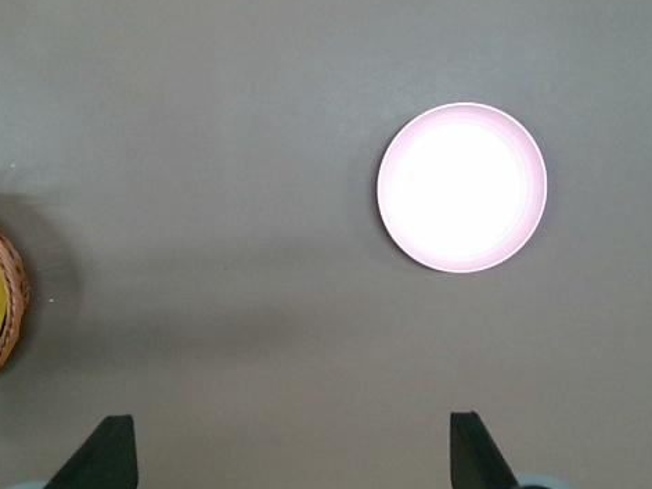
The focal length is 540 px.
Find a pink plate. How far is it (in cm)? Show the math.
Position in the image: (461, 187)
Edge pixels: (378, 209), (544, 167)
Span in pixels = sqrt((544 - 378)**2 + (209 - 167)**2) = 171 px
Physical span ~ 20.0 cm
Distance from the camera = focal length * physical span / span in pixels = 540 * 20.0 / 171 = 63.2 cm
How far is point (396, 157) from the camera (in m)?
0.63
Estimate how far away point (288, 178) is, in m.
0.65
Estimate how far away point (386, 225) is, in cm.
62.9
